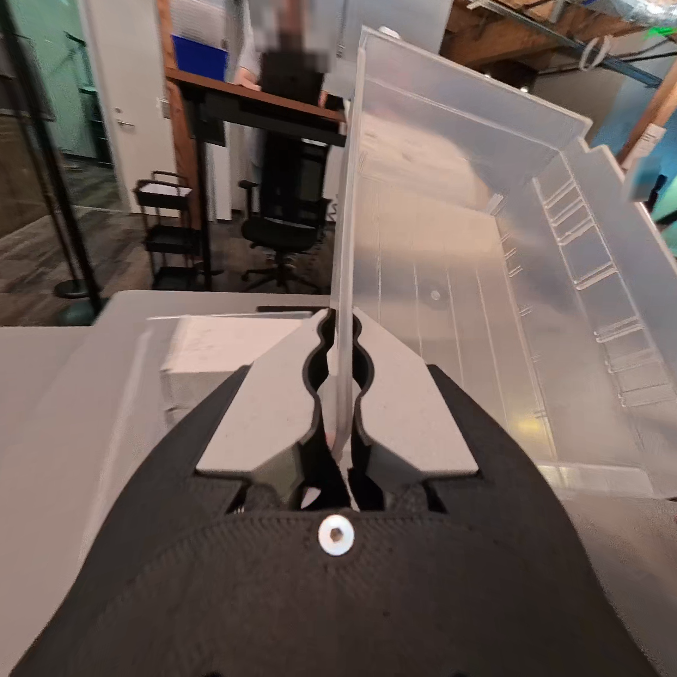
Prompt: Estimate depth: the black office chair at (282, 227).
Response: 208.5 cm

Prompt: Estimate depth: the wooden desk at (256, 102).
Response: 133.6 cm

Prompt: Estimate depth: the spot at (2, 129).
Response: 230.8 cm

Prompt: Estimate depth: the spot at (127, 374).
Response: 40.7 cm

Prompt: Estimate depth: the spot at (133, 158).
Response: 315.9 cm

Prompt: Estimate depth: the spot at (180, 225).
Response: 357.0 cm

